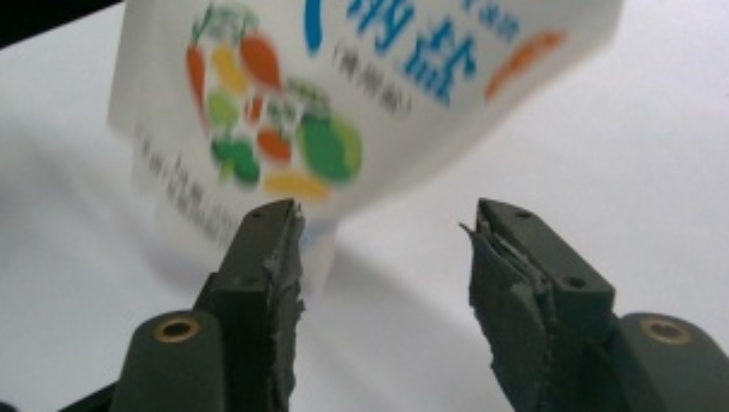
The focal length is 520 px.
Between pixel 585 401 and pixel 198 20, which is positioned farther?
pixel 198 20

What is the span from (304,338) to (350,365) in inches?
0.71

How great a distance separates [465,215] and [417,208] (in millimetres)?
19

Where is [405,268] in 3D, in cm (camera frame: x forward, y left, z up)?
(18.9, -1.4, -2.3)

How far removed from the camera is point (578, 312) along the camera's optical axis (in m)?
0.07

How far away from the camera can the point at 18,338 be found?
0.579 ft

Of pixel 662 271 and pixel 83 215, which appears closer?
pixel 662 271

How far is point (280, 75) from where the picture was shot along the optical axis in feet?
0.47

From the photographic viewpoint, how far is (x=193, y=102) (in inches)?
6.33

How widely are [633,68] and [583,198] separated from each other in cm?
10.4

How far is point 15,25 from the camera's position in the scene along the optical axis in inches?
32.26

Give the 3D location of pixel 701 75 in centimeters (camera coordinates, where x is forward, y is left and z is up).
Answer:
(26.2, -16.4, 6.4)

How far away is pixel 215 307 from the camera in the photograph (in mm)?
73

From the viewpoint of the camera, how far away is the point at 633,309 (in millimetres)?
173

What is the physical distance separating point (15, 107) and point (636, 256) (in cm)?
31.6

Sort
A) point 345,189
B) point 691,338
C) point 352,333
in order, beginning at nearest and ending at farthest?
point 691,338 → point 345,189 → point 352,333

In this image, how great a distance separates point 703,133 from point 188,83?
21.3 cm

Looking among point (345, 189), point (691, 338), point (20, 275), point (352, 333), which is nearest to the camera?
point (691, 338)

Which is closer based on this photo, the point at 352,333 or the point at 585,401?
the point at 585,401

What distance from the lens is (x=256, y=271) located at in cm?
7.8

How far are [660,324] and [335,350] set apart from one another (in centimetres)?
11.3

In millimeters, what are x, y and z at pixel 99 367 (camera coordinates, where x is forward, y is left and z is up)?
(167, 87, -53)

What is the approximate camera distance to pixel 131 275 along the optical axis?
0.634 ft
